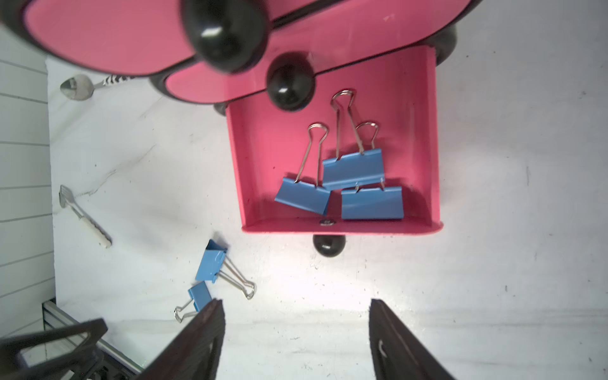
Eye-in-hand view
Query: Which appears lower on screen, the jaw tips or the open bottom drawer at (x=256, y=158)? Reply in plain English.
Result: The jaw tips are lower in the picture.
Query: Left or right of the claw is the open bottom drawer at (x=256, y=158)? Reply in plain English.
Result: To grasp the open bottom drawer at (x=256, y=158), the jaws have to slide left.
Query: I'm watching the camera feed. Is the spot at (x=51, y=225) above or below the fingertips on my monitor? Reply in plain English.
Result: In the photo, the spot at (x=51, y=225) is above the fingertips.
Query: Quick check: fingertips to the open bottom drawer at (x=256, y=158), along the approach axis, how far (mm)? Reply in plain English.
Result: Along where the gripper points, the separation between its tips and the open bottom drawer at (x=256, y=158) is 151 mm.
